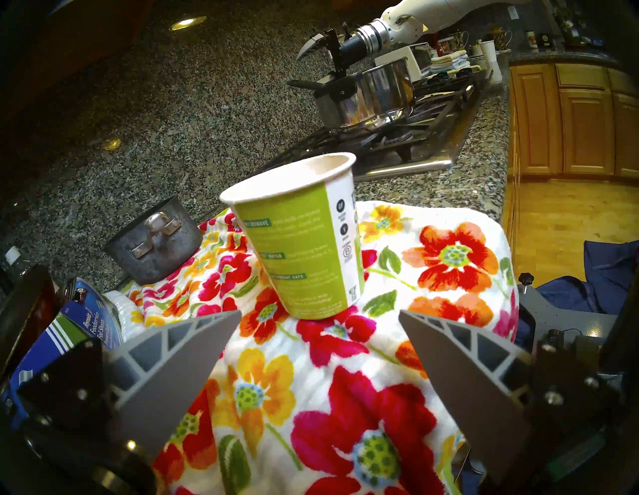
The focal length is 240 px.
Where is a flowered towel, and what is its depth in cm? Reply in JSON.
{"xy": [322, 406], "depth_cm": 12.3}
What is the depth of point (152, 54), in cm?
46.9
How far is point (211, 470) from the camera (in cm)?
10.9
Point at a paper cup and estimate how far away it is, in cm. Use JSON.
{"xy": [293, 210], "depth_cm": 12.0}
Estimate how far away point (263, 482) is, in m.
0.10
